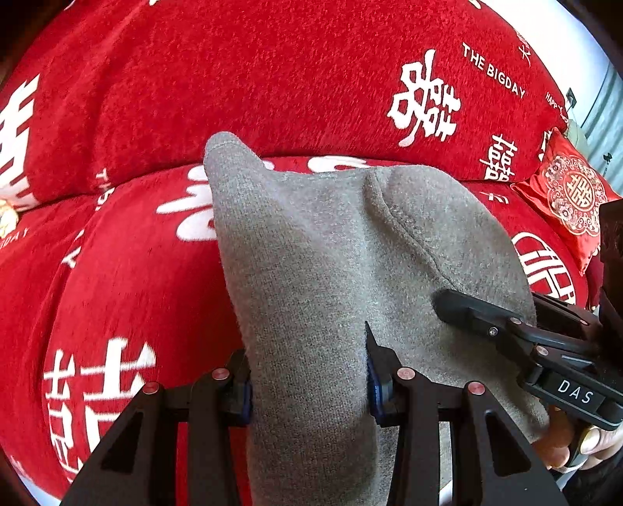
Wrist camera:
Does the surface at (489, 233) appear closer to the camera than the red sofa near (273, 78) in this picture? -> yes
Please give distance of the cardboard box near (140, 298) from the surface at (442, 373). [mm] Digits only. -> not in the image
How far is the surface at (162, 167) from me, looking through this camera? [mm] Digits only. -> 311
